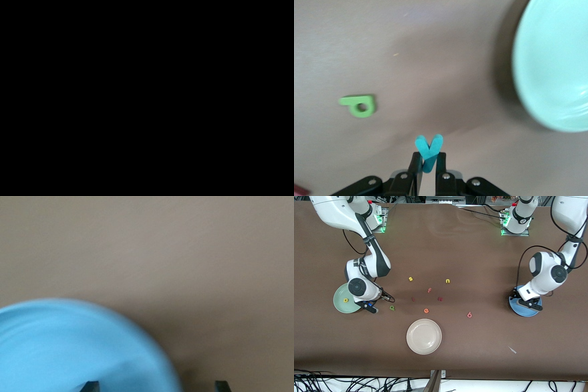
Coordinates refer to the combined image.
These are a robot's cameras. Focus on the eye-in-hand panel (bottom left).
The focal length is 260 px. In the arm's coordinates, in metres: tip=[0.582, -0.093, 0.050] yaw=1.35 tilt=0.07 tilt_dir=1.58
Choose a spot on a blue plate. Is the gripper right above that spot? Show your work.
Blue plate: pixel (58, 344)
Where the gripper would land: (156, 370)
Offset right in the image ~ -0.079 m
Offset up in the image ~ 0.018 m
Image right, in the arm's axes = (cos(yaw), sin(yaw)) = (cos(1.35), sin(1.35)) = (0.219, 0.976)
Image up, in the arm's axes = (-sin(yaw), cos(yaw)) = (-0.976, 0.219)
Move = offset right * image right + offset up * image up = -0.079 * (0.219, 0.976) + 0.018 * (-0.976, 0.219) = (-0.035, -0.073) m
Target = tip + move = (0.582, -0.093) + (-0.035, -0.073) = (0.547, -0.166) m
Length of the move = sqrt((-0.035)**2 + (-0.073)**2) = 0.081 m
Lined up (within 0.02 m)? 0.081 >= 0.02, so no
